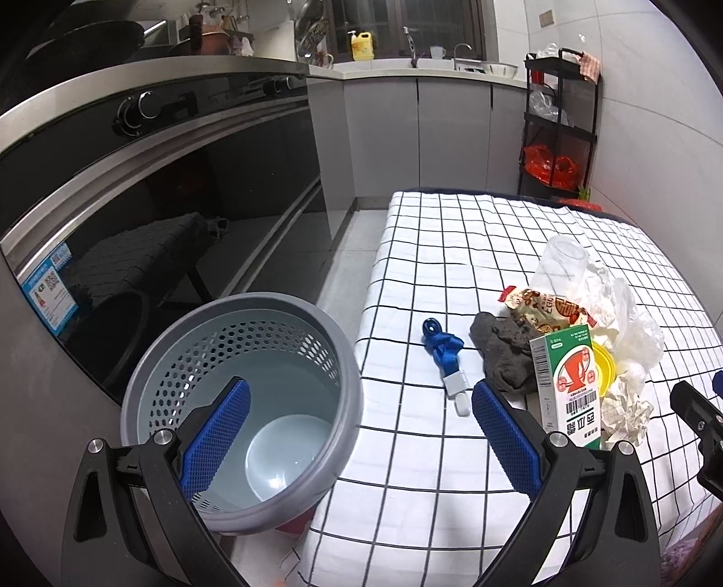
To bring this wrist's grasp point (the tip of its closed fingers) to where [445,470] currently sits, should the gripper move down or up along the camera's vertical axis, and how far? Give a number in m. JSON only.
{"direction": "down", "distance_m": 0.095}

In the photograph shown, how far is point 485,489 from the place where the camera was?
0.161 metres

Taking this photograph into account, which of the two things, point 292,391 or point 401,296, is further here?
point 292,391

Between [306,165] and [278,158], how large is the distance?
0.185 m

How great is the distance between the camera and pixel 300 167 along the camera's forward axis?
0.737 m

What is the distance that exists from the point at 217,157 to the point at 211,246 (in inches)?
6.26

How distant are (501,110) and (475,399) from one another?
143.1 centimetres

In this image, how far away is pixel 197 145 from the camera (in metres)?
0.329

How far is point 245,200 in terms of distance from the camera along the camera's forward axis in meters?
0.496

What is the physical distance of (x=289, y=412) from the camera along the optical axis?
0.428 m

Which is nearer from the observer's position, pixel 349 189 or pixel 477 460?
pixel 477 460

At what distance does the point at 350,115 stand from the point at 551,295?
1.308 metres

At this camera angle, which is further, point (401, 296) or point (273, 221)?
point (273, 221)

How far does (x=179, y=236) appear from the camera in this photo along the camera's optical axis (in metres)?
0.335

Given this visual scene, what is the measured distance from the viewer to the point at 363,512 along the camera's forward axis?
160 mm

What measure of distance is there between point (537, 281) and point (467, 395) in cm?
15.2

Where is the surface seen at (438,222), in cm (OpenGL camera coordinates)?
(13.4, 13.9, -45.7)

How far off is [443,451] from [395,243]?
30.2 centimetres

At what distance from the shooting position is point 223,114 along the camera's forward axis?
36.6cm

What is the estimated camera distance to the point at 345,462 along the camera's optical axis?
0.619ft

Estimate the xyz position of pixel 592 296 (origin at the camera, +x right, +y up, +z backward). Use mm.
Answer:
(273, 7, -244)

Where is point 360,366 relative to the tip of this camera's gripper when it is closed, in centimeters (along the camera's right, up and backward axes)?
(-0.1, -2.6, -12.8)

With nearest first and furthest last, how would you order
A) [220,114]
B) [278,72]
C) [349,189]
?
[220,114] → [278,72] → [349,189]

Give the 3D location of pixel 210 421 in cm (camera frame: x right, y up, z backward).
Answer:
(-4.9, -3.9, -7.5)

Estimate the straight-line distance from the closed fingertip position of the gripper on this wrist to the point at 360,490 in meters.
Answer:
0.114

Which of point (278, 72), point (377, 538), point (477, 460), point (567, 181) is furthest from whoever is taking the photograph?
point (567, 181)

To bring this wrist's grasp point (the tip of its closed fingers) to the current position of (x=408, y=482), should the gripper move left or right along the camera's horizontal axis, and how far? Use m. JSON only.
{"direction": "right", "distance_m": 0.036}
